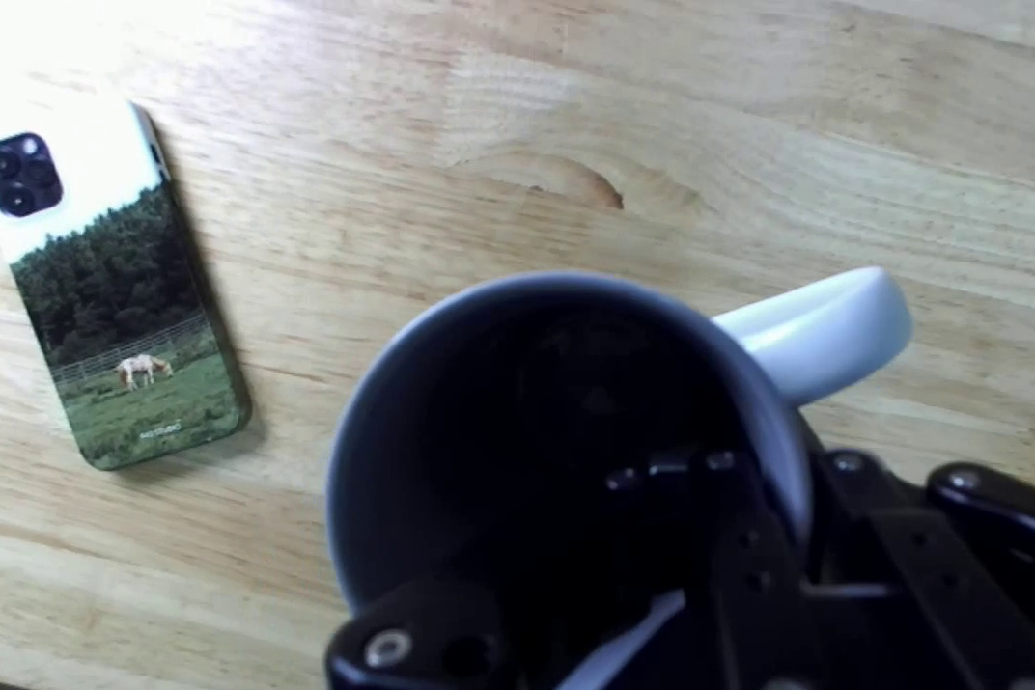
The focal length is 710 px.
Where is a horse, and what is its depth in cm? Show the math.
Pixel: (144, 363)
Edge pixels: (119, 377), (167, 361)
Size in the image = sqrt((167 - 119)^2 + (377 - 361)^2) = 51 px
Physical size: about 2.2 cm
Distance = focal length * physical size / size in the image = 710 * 2.2 / 51 = 30.6 cm
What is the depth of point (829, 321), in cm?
15.3
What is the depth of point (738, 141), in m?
0.299
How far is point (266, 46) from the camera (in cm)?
29.6
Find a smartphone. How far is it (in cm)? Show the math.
Pixel: (93, 237)
Edge pixels: (44, 97), (170, 453)
Size in the image = sqrt((170 - 44)^2 + (453 - 97)^2) = 378 px
Physical size: about 15.9 cm
Distance = focal length * physical size / size in the image = 710 * 15.9 / 378 = 29.9 cm
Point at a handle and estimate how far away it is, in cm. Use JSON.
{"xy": [822, 334], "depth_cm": 15.2}
